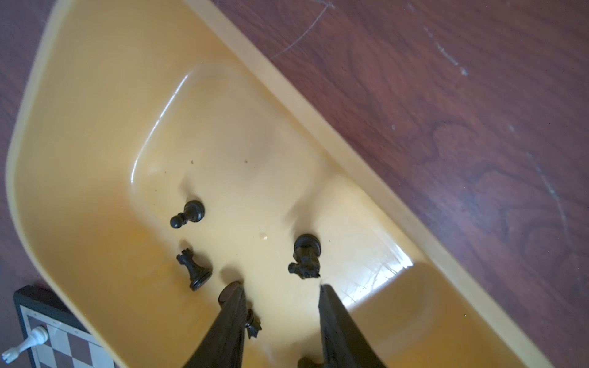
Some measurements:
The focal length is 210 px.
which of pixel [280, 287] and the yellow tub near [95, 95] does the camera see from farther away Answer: pixel [280, 287]
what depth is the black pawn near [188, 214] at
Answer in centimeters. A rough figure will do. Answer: 15
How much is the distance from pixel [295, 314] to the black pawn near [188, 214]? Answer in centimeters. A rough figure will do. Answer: 11
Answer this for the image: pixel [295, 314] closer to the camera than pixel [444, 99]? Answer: no
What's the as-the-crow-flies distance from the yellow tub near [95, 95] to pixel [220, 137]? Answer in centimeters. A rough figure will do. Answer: 7
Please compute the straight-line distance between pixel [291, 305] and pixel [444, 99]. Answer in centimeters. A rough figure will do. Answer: 16
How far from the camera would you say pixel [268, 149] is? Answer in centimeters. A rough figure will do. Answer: 14
